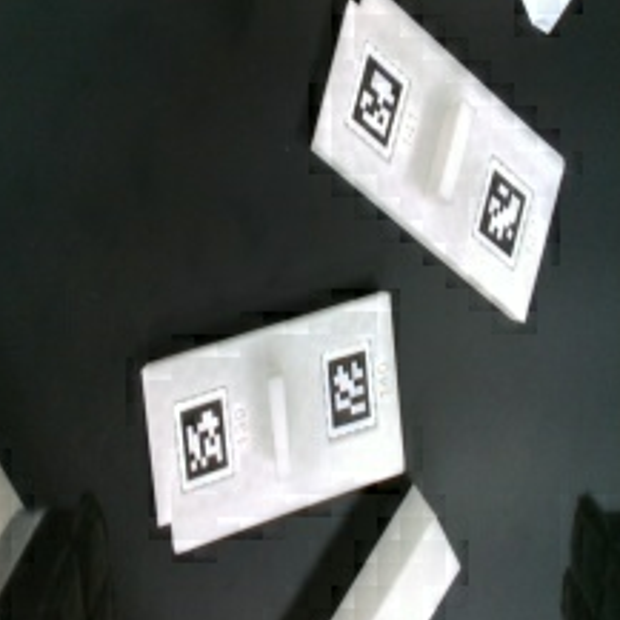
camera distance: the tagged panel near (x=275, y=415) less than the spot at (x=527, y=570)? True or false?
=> true
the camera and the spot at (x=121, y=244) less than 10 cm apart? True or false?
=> false
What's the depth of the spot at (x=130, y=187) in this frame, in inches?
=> It's 8.9 in away.
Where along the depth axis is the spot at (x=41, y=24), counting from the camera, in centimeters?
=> Estimated at 21.9 cm.
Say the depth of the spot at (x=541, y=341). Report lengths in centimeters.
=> Depth: 25.5 cm.
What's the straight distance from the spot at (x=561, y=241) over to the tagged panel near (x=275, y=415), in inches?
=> Close to 6.8 in.
